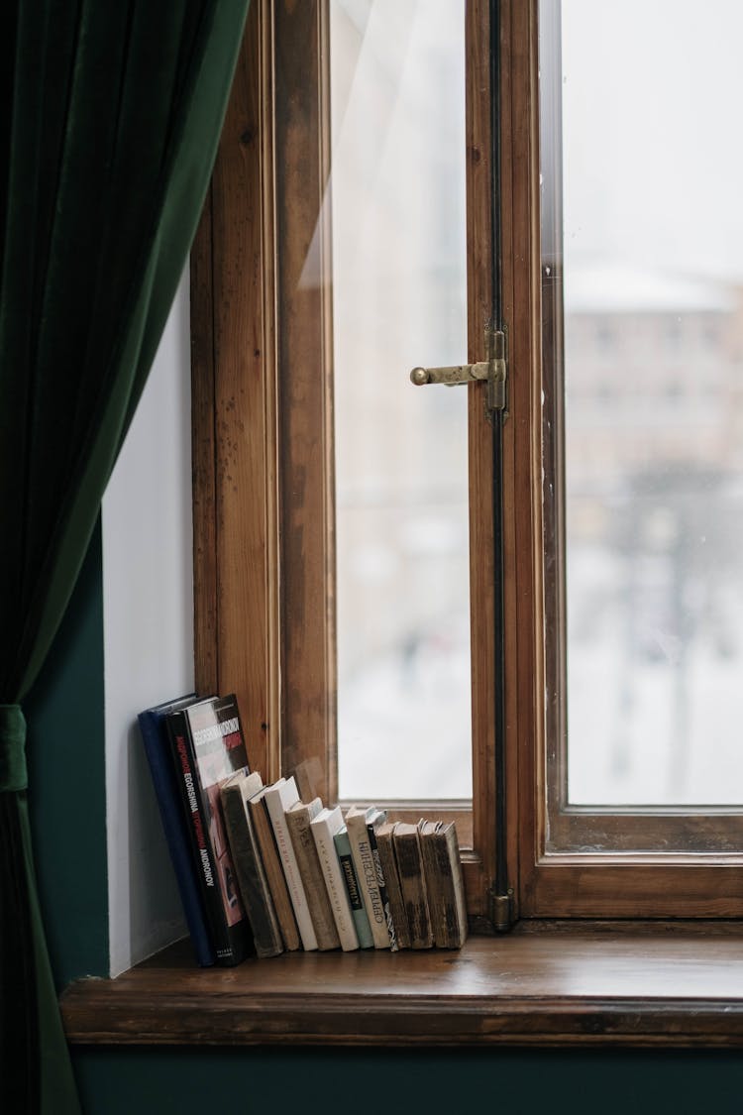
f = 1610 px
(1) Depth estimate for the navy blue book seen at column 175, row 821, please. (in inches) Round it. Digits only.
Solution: 58
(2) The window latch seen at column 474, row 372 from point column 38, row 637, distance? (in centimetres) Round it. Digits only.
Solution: 49
